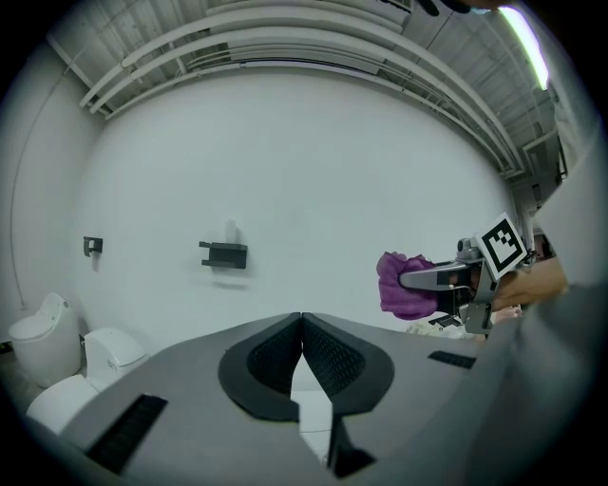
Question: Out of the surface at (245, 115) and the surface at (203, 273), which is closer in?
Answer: surface at (203, 273)

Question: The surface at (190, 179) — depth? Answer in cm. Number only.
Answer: 56

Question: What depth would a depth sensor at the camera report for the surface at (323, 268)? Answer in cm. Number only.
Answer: 58

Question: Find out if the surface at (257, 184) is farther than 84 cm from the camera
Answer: No.

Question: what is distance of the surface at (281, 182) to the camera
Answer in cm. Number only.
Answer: 60

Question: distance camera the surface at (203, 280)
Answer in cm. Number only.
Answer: 53

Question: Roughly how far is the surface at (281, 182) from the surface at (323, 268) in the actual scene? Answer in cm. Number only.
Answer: 41

